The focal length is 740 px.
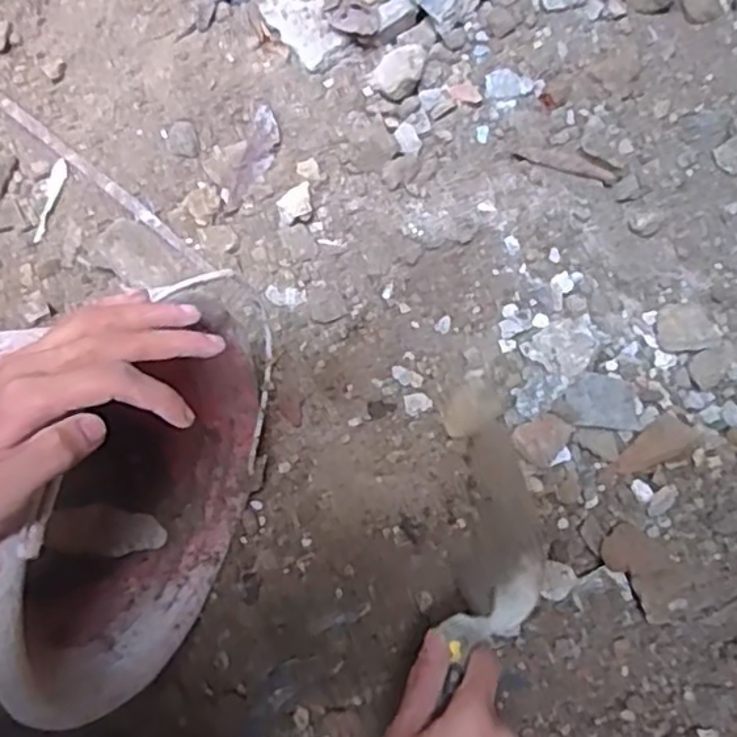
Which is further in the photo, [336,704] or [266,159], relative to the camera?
[266,159]

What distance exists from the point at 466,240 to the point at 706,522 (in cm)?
28.3

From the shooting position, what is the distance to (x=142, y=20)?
0.688 m

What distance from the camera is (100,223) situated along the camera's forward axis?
0.656 meters

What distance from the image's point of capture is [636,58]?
2.233ft

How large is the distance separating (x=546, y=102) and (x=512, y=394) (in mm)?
281

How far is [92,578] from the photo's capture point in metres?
0.527

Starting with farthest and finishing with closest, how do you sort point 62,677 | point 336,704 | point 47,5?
point 47,5
point 336,704
point 62,677

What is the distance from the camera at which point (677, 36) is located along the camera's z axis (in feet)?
2.260

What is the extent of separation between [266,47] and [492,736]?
0.566 meters

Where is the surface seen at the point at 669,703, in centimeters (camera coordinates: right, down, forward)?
(22.1, 24.5, 55.9)

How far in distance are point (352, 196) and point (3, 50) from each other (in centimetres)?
39.2

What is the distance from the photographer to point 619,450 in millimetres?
564

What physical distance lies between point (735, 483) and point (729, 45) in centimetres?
42.3

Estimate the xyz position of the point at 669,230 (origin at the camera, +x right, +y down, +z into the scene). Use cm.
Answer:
(26.2, -12.1, 63.5)

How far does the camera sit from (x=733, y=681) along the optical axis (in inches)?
21.33

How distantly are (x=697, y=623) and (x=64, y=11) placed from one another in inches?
31.51

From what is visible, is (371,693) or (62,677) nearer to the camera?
(62,677)

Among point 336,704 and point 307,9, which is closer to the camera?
point 336,704

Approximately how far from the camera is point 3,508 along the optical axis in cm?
32.1

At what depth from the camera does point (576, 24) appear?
67.0 centimetres

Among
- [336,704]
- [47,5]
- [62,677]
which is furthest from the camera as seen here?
[47,5]

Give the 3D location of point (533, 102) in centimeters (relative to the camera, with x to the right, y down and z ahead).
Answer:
(15.1, -24.4, 66.2)
